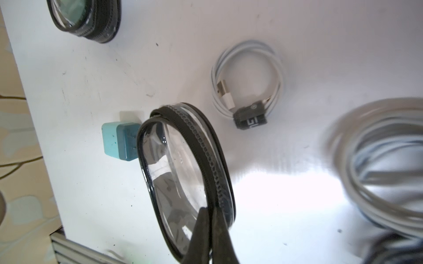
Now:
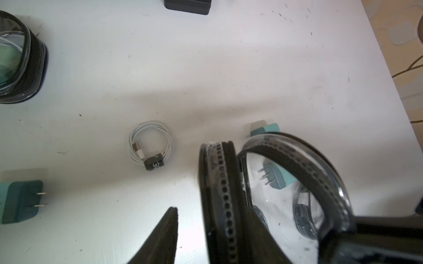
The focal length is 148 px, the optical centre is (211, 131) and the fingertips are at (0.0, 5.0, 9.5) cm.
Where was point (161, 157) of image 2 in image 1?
[261, 109]
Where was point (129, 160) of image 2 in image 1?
[214, 109]
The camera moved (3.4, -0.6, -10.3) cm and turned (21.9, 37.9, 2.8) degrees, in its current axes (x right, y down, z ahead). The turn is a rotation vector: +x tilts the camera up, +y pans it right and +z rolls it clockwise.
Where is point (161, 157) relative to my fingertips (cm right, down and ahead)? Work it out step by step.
Same point in image 1: (261, 109)
Lens distortion: small, but non-square pixels can throw off triangulation
Estimated depth: about 21.4 cm
Right of the camera: about -7.2 cm
Down from the camera: about 3.5 cm
From the fingertips = (right, down, depth) - fingertips = (-7.2, 3.5, 21.4) - (0.0, 5.0, 9.5) = (-7.2, -1.5, 11.9) cm
If I closed now, would that point be between the fingertips? no
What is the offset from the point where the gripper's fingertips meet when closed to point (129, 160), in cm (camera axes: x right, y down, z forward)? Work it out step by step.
Same point in image 1: (214, 109)
Lens distortion: small
With the camera's turn undone = (214, 109) rotated by (-21.9, -37.9, -2.8) degrees = (98, 173)
Parallax in x = 98 - 129 = -31 px
Pixels from centre = 98 - 211 = -113 px
Depth = (focal length * move right - pixels from centre * move ahead) / parallax = (148 * 3.4 - (-113) * (-10.3)) / (-31) = (503.2 - 1163.9) / (-31) = -660.7 / (-31) = 21.3 cm
Right of the camera: about -11.8 cm
Down from the camera: about 3.9 cm
From the fingertips = (right, down, depth) - fingertips = (-11.8, 3.9, 21.3) - (0.0, 5.0, 9.5) = (-11.8, -1.1, 11.8) cm
If I closed now, would that point be between the fingertips? no
